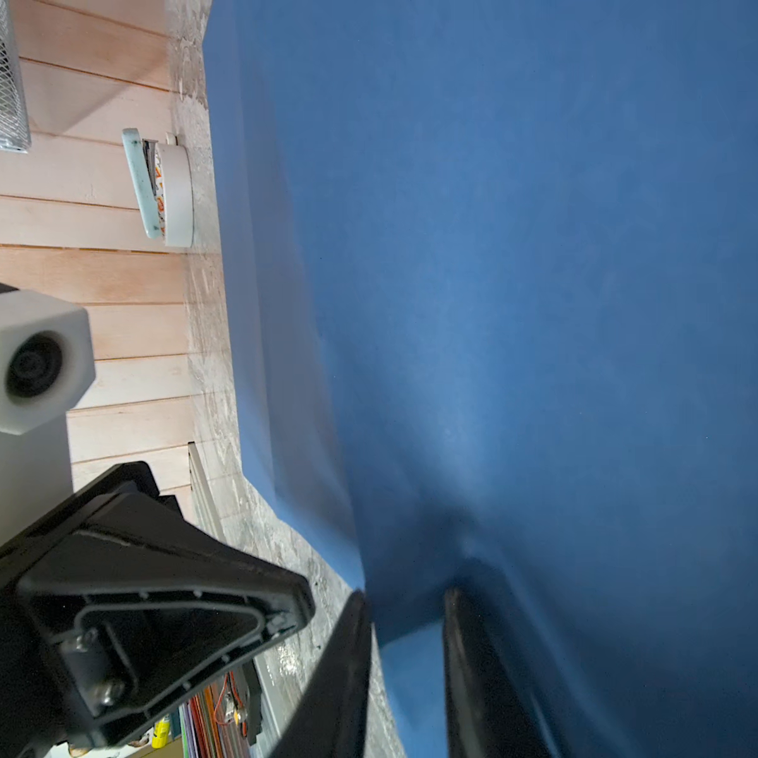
> What's the straight-line gap from fingertip to the loosely doubled blue paper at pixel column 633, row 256, in cm? Just the number.
8.2
